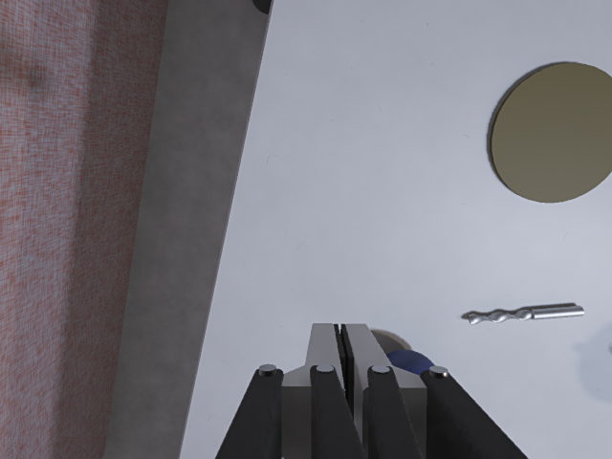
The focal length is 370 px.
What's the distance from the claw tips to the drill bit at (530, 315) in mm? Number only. 240
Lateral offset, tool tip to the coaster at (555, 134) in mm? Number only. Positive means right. 169
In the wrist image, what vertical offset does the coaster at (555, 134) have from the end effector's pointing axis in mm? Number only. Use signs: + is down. -115
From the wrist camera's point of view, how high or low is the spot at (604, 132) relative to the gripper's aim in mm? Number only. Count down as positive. -116
